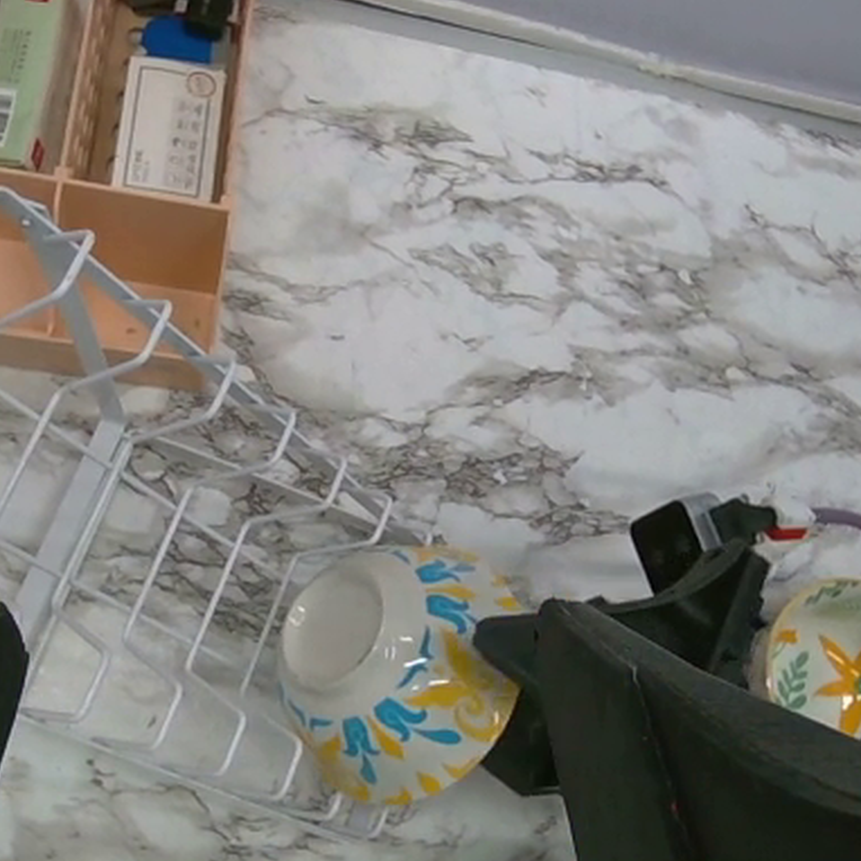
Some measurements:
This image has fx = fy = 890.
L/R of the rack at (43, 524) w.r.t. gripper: Left.
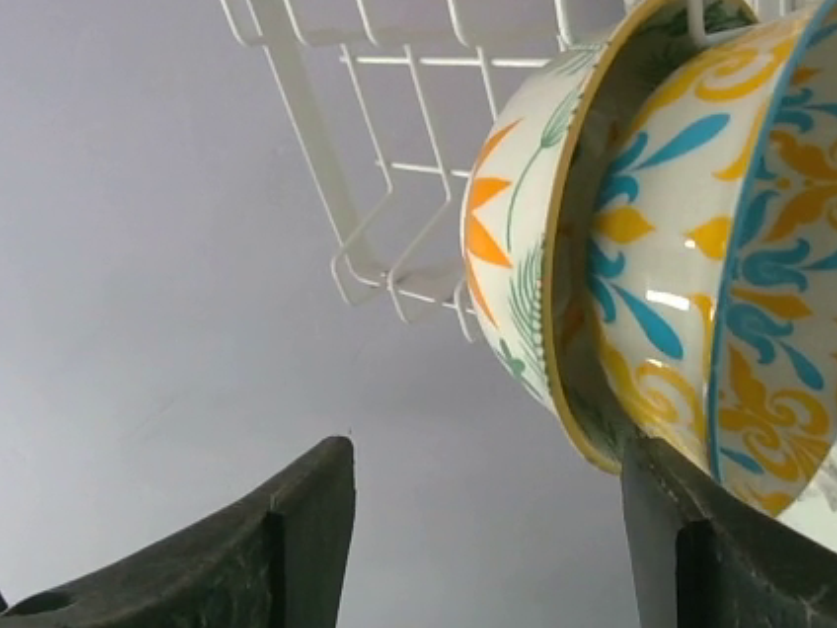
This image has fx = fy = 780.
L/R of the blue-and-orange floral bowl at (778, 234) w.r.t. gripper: Right.
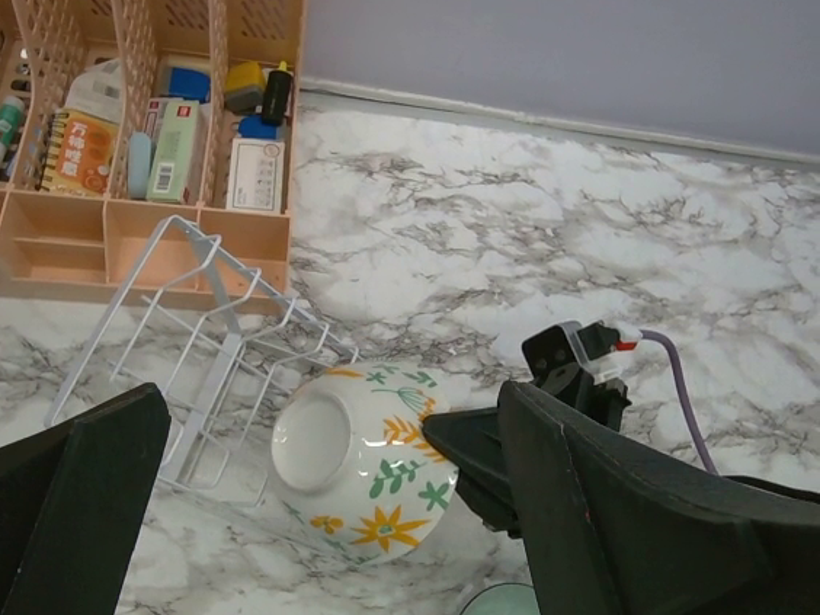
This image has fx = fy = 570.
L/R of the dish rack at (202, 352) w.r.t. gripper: Left.
